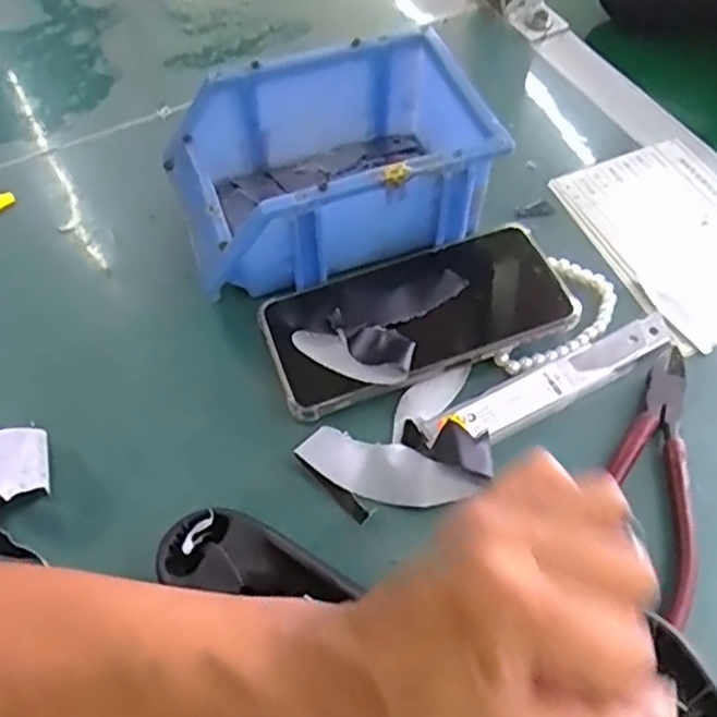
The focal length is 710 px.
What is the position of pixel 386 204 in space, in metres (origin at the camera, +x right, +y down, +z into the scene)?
(0.015, -0.085, 0.390)

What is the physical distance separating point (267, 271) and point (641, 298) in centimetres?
21.9

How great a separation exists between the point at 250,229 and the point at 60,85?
30.2 cm

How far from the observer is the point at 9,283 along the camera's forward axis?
0.437 m

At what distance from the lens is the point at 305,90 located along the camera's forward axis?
0.444m

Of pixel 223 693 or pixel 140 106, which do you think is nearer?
pixel 223 693

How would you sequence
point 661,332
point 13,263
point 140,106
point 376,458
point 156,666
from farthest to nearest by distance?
point 140,106
point 13,263
point 661,332
point 376,458
point 156,666

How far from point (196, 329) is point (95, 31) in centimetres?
33.7

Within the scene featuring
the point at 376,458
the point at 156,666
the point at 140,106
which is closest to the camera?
the point at 156,666

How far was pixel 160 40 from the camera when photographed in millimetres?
579

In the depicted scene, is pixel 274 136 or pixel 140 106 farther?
pixel 140 106

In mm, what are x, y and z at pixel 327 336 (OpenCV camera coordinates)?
(-17, -12, 380)

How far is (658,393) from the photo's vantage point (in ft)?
1.219

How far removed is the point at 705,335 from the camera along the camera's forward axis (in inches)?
15.90

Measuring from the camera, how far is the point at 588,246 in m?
0.439

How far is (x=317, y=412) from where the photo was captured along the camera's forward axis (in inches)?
14.43

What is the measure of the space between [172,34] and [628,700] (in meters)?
0.592

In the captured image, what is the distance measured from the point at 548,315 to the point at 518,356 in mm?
28

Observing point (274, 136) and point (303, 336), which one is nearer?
point (303, 336)

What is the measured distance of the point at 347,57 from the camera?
431 mm

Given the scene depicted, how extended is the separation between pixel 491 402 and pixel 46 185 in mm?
333

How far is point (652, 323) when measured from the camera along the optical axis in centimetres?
40.0

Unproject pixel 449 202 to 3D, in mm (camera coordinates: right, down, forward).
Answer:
(51, -88, 396)
